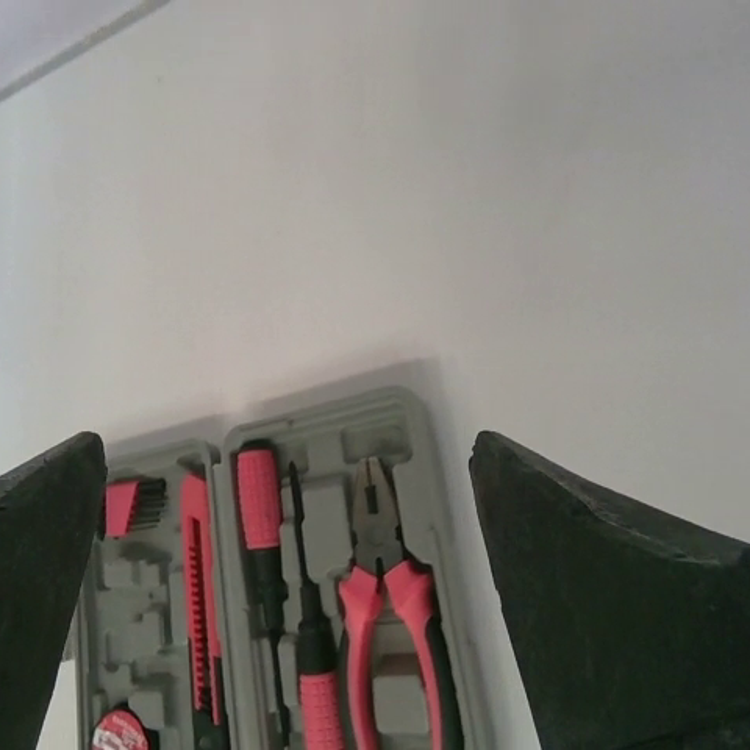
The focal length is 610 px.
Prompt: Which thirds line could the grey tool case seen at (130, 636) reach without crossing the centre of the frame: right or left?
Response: Left

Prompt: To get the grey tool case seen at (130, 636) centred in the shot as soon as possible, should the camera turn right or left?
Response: Left

